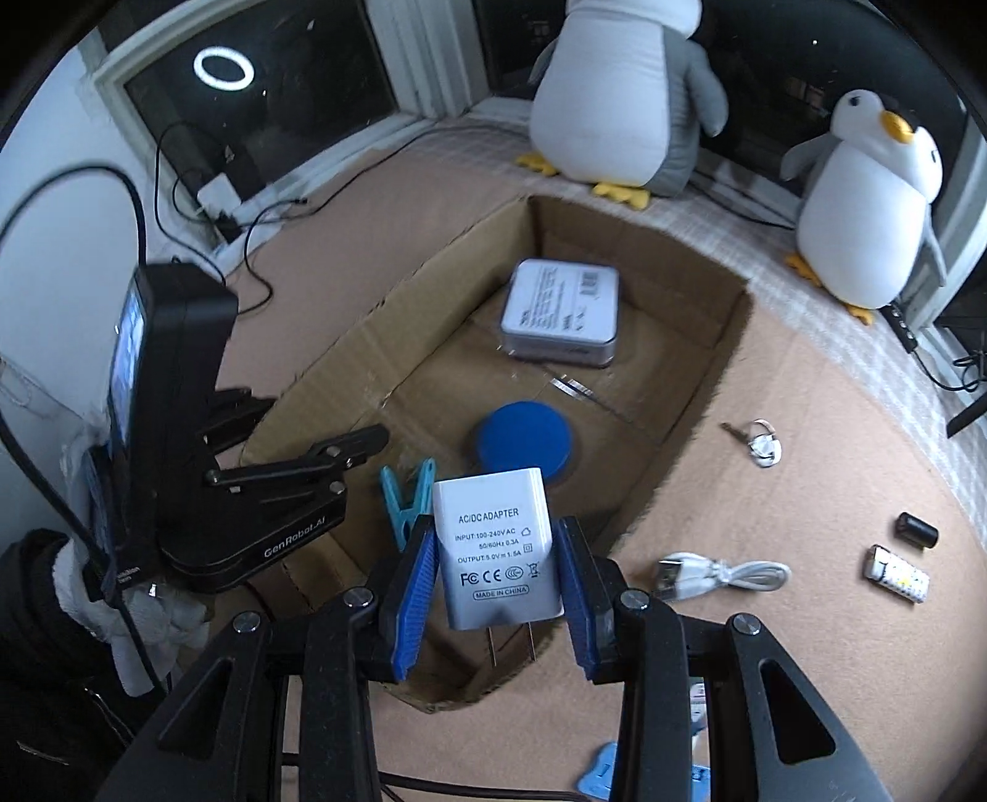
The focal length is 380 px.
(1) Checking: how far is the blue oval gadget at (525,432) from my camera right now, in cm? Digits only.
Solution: 20.2
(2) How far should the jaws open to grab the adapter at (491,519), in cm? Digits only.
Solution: 3.3
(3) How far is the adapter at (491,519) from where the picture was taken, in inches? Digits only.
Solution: 4.2
